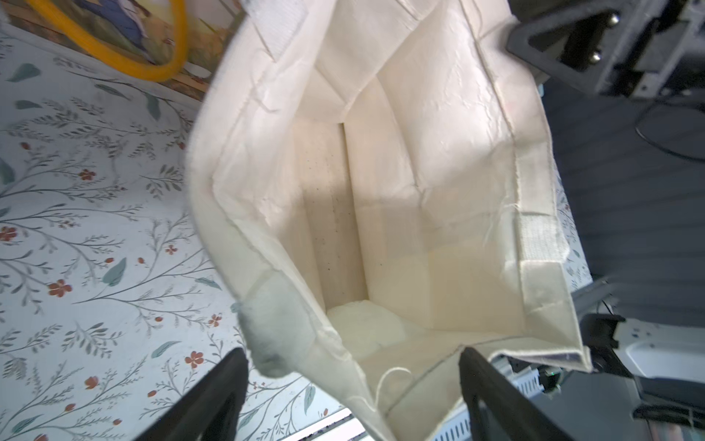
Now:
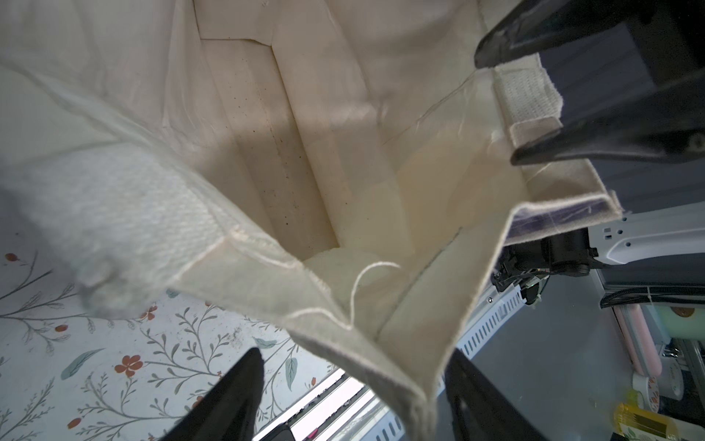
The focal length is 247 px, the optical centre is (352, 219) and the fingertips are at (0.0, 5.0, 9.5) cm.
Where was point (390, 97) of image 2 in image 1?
[432, 190]
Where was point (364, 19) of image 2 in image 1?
[420, 129]
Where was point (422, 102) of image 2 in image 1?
[456, 208]
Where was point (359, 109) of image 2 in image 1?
[405, 190]
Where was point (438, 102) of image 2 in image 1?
[469, 216]
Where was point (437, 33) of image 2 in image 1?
[477, 161]
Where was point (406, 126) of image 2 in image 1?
[440, 224]
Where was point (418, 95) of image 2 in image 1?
[453, 200]
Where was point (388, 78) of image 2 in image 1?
[432, 177]
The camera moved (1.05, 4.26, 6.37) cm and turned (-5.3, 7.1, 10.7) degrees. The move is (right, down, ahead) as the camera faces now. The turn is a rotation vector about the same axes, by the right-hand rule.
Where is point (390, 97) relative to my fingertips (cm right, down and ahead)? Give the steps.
Match in image 1: (432, 190)
Lens distortion: small, but non-square pixels can throw off triangulation
Depth by eye ≈ 26.0 cm
Right of the camera ≈ 4.0 cm
Down from the camera ≈ -12.0 cm
From the fingertips = (right, down, depth) − fingertips = (4.0, -12.0, 26.0) − (0.0, 5.0, 9.5) = (4.0, -17.0, 16.5) cm
If I closed now, would that point be between the fingertips? no
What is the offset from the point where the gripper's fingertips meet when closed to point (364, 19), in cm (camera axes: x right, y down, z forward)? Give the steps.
Match in image 1: (420, 129)
Lens distortion: small
Corrected for the turn = (420, 129) rotated by (5.3, -7.1, -10.7) degrees = (370, 96)
Parallax in y = 96 − 19 = 77 px
Pixels from centre = 96 − 219 = -123 px
Depth = (focal length × move down − pixels from centre × move ahead) / parallax = (247 × 4.26 − (-123) × 6.37) / 77 = (1052.22 − (-783.51)) / 77 = 1835.73 / 77 = 23.8 cm
Right of the camera ≈ 1.1 cm
Down from the camera ≈ -18.1 cm
From the fingertips = (right, down, depth) − fingertips = (1.1, -18.1, 23.8) − (0.0, 5.0, 9.5) = (1.1, -23.1, 14.3) cm
If I closed now, would that point be between the fingertips? no
